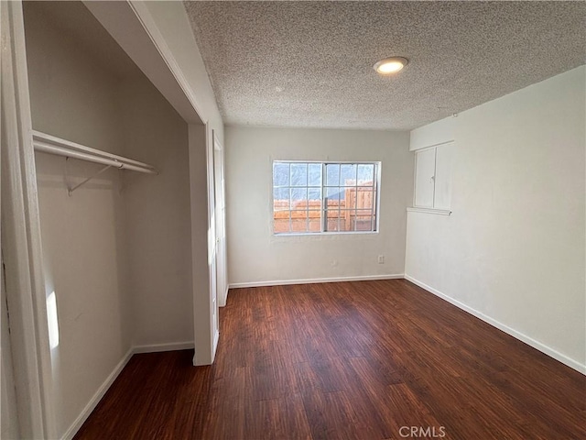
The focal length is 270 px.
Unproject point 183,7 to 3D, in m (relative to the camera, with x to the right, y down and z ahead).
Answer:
(-0.56, -1.08, 1.37)

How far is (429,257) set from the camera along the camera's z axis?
3.75 meters

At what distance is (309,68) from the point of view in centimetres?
202

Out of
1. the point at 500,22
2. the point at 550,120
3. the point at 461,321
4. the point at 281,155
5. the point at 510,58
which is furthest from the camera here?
the point at 281,155

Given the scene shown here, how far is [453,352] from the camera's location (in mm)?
2324

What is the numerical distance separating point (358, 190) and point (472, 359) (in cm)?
259

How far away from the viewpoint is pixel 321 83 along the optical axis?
2309mm

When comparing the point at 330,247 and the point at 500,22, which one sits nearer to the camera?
the point at 500,22

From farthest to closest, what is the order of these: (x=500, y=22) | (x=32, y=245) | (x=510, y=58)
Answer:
(x=510, y=58) > (x=500, y=22) > (x=32, y=245)

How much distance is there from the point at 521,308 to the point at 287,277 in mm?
2689

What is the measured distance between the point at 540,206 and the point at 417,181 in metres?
1.87

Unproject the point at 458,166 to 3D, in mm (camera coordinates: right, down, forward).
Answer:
(1979, -641, 3213)

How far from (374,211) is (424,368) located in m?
2.53

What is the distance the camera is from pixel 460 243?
3195 millimetres

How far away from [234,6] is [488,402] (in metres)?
2.83

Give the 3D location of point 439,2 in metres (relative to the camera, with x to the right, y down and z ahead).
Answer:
(0.74, -1.09, 1.34)

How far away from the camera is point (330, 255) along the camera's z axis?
4105 millimetres

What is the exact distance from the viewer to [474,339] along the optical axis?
99.6 inches

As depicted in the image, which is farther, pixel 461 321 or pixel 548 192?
pixel 461 321

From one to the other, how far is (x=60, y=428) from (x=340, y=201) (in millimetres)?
3659

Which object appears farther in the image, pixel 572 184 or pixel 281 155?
pixel 281 155

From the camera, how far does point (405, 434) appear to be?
5.04ft

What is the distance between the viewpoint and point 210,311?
83.9 inches
